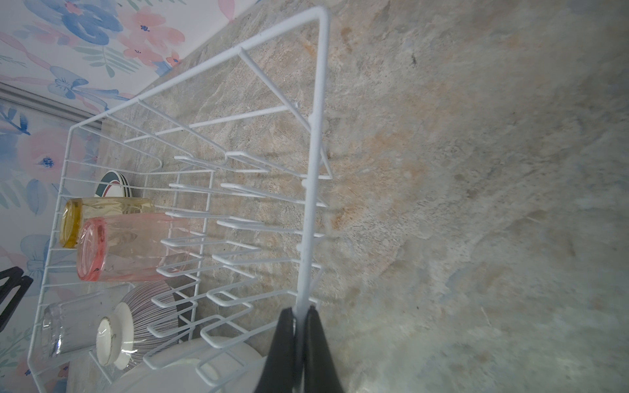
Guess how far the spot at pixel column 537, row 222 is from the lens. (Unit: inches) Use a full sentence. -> The spot at pixel column 537, row 222 is at a depth of 5.4 inches.
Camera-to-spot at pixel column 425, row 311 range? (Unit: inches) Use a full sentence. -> Relative to the camera, the spot at pixel column 425, row 311 sits at a depth of 6.4 inches.
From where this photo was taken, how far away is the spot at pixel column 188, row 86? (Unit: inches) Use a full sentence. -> From the viewpoint of this photo, the spot at pixel column 188, row 86 is 15.4 inches away.
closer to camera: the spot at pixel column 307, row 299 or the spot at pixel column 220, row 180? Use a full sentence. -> Between the spot at pixel column 307, row 299 and the spot at pixel column 220, row 180, the one closer to the camera is the spot at pixel column 307, row 299.
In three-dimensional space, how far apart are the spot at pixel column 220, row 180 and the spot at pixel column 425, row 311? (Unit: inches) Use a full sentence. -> The straight-line distance between the spot at pixel column 220, row 180 and the spot at pixel column 425, row 311 is 10.7 inches.
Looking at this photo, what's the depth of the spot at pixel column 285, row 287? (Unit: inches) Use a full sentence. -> In this image, the depth of the spot at pixel column 285, row 287 is roughly 9.1 inches.
